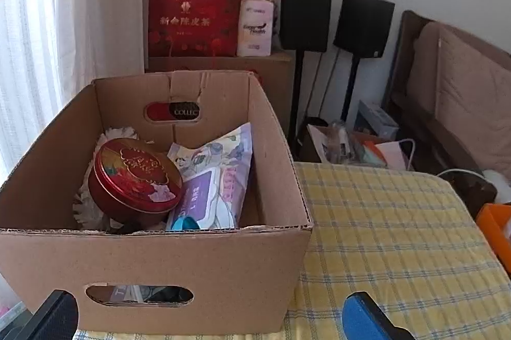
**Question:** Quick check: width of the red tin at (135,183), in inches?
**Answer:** approx. 4.1 in

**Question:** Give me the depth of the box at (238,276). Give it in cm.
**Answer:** approx. 22.1 cm

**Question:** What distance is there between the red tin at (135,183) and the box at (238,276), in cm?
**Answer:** approx. 17.4 cm

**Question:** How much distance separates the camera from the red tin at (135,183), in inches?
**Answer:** approx. 13.5 in

